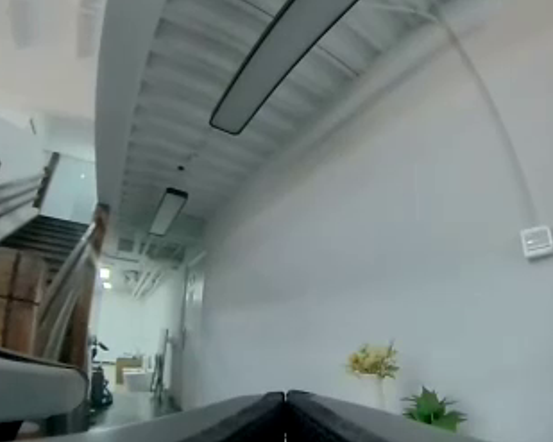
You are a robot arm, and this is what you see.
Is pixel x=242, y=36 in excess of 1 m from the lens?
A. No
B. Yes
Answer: B. Yes
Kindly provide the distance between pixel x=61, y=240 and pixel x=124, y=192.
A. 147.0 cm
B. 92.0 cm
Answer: A. 147.0 cm
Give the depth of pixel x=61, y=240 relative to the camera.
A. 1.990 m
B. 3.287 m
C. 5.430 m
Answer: B. 3.287 m
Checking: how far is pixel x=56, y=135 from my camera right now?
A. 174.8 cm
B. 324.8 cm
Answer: B. 324.8 cm
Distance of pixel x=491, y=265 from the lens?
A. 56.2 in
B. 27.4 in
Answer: B. 27.4 in
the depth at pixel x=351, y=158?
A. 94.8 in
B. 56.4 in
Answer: B. 56.4 in
